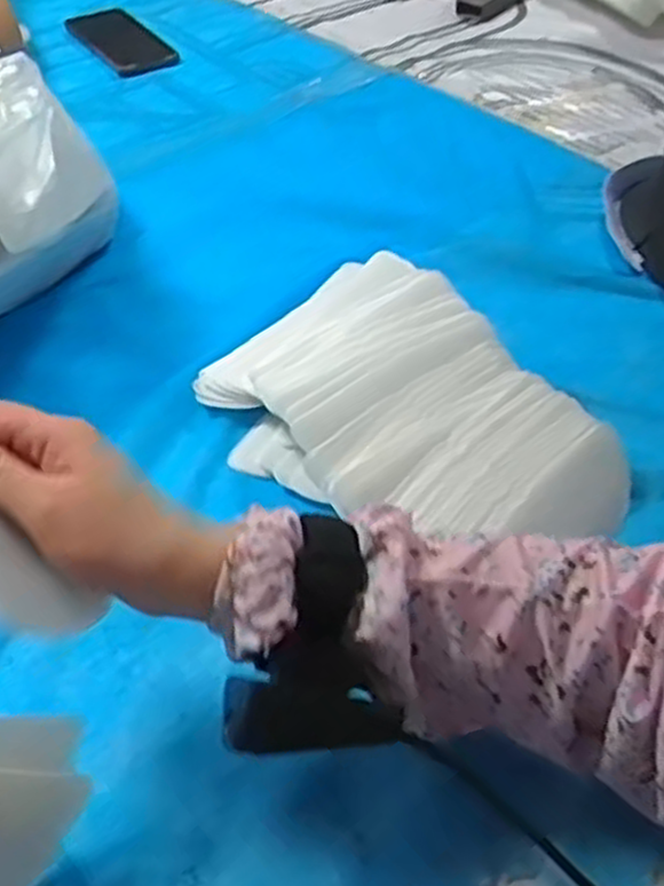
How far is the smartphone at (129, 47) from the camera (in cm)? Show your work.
Edge pixels: (65, 22), (180, 60)
Physical span across the view ≈ 14.7 cm
Span in pixels = √((180 - 65)² + (60 - 22)²) = 121 px
Focal length ≈ 870 px
Distance = focal length · physical span / span in pixels = 870 · 14.7 / 121 = 105.7 cm
